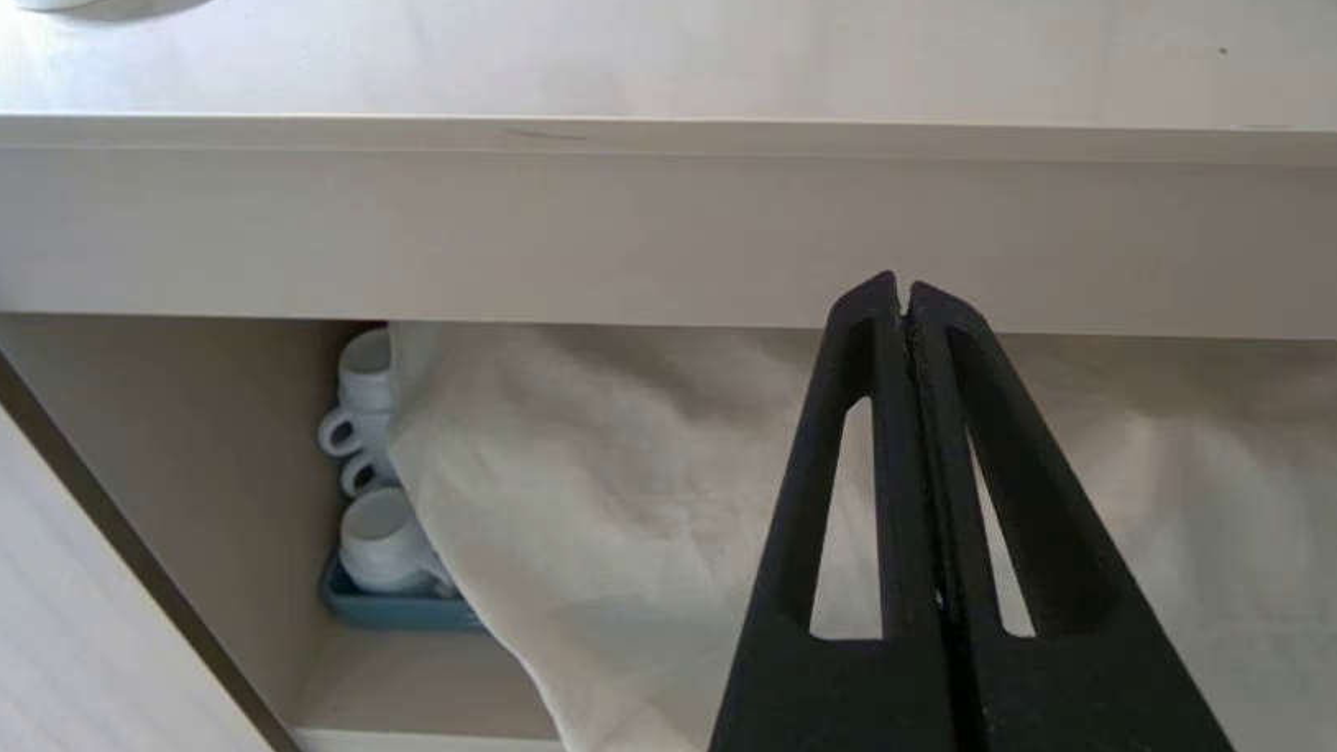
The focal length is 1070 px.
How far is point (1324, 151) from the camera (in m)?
0.376
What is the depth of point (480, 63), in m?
0.418
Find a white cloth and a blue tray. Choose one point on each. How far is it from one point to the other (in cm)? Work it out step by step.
White cloth: pixel (587, 435), depth ≈ 70.9 cm
Blue tray: pixel (383, 613), depth ≈ 78.2 cm
Gap in the image plane ≈ 21.6 cm
Depth gap = 78.2 − 70.9 = 7.3 cm
Straight-line distance = √(gap in the image plane² + depth gap²) = √(21.6² + 7.3²) = 22.8 cm
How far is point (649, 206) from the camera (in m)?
0.409
